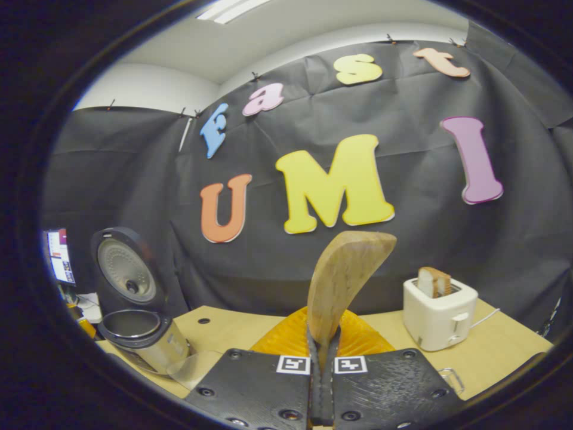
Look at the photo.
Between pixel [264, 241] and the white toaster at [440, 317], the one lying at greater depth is pixel [264, 241].
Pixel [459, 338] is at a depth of 20.2 centimeters.
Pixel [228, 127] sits 91.0 centimeters from the camera.
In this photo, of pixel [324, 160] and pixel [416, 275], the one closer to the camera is pixel [416, 275].
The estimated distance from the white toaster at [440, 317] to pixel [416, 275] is 23.9 centimeters.
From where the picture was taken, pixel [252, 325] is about 59.4 centimeters away.
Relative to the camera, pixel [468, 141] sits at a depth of 36.1 centimeters.
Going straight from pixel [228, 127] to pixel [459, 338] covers 126.9 centimeters.
